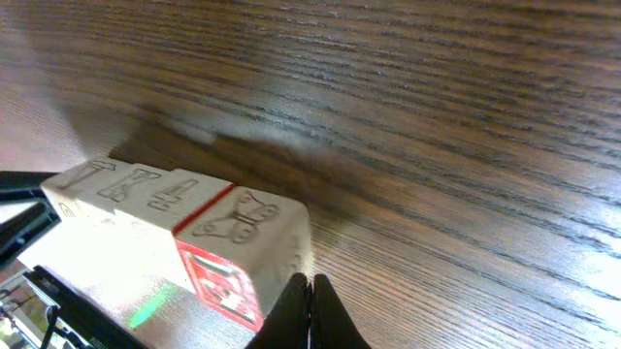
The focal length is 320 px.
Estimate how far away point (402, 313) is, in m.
0.103
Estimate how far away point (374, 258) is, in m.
0.097
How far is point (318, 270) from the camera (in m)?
0.114
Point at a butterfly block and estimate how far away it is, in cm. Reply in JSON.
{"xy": [245, 241], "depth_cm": 8.6}
